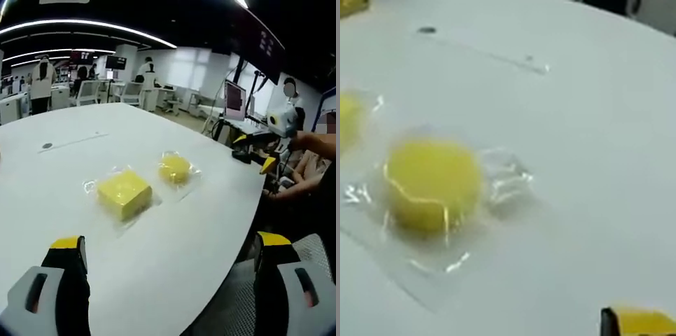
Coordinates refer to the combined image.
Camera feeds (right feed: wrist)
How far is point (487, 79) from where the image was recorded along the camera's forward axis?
501 millimetres

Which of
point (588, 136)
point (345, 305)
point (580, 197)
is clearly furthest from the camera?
point (588, 136)

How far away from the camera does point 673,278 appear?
280 mm

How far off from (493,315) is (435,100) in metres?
0.296

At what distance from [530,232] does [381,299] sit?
13.5cm

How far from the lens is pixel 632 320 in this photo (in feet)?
0.314

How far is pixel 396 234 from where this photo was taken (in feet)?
0.878

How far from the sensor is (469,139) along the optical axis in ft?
1.253

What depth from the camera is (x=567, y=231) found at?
30.4cm

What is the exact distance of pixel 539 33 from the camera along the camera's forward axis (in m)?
0.706

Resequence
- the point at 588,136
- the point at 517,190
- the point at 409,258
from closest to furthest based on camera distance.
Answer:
the point at 409,258 < the point at 517,190 < the point at 588,136

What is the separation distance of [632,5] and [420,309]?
3.147 meters

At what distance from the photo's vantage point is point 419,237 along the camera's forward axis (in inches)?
10.63

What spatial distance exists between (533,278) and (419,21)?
617mm

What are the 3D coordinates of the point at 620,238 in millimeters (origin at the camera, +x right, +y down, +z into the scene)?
(107, 63, 306)

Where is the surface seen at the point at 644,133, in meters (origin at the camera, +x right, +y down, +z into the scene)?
(0.195, -0.046, 0.457)

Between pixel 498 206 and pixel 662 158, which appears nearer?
pixel 498 206

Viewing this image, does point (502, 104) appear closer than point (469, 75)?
Yes

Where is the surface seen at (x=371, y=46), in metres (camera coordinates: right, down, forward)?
(-0.233, -0.221, 0.555)

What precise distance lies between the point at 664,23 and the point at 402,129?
10.055ft

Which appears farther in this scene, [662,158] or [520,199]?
[662,158]

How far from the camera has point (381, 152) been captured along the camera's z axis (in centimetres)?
34.1

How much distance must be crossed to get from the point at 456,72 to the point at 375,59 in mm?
141
